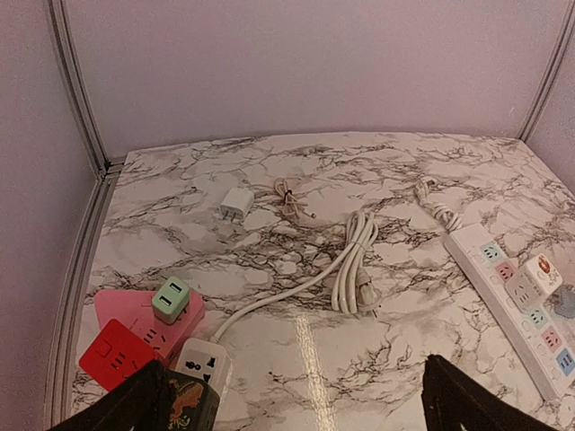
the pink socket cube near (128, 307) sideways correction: 189 mm left.
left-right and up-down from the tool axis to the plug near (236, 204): 87 mm left, 76 mm down.
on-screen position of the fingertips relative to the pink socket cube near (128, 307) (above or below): Below.
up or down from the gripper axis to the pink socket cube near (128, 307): Down.
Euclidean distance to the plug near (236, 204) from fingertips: 375 mm.
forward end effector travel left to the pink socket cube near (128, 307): 171 mm.
